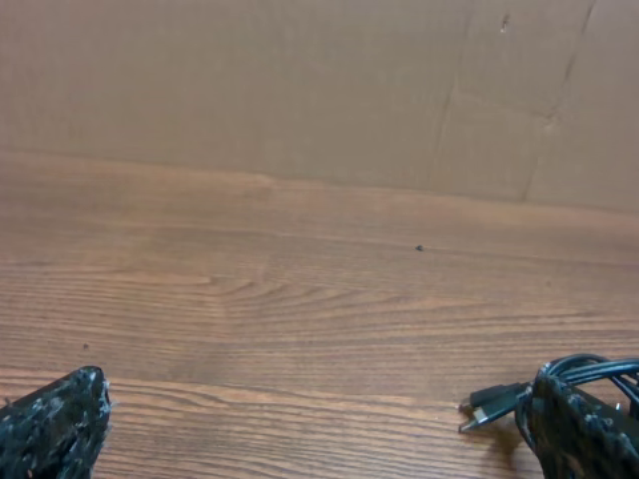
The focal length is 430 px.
Give me the range from the camera to pixel 95,355. I need it in metres. Leave out the unit.
0.309
Please report the distance between the lens and pixel 121,170. I need it in metres. Leave out the unit.
0.584
Next: depth of pixel 8,91 minus depth of pixel 61,345. I need it in metres. Leave out the unit.
0.260
Let me know the depth of pixel 324,52. I need it in metres. Leave out the unit.
0.542
